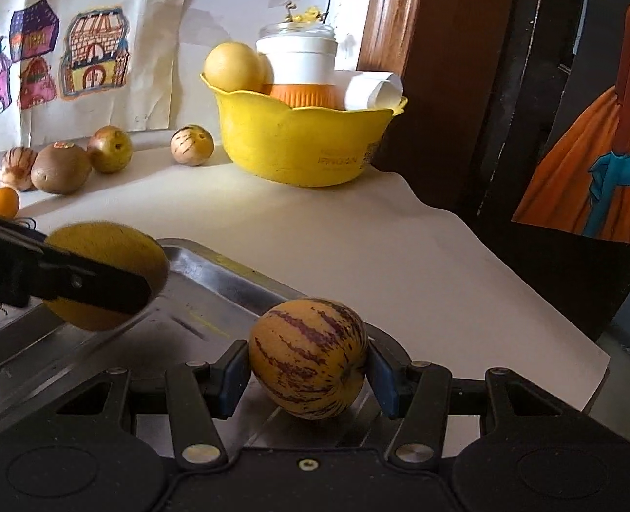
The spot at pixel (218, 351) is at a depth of 18.9 centimetres.
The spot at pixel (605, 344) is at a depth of 120.0 centimetres.
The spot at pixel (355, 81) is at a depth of 35.5 centimetres.
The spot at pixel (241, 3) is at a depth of 36.9 centimetres.
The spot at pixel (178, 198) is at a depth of 32.4 centimetres.
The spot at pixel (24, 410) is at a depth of 12.8 centimetres.
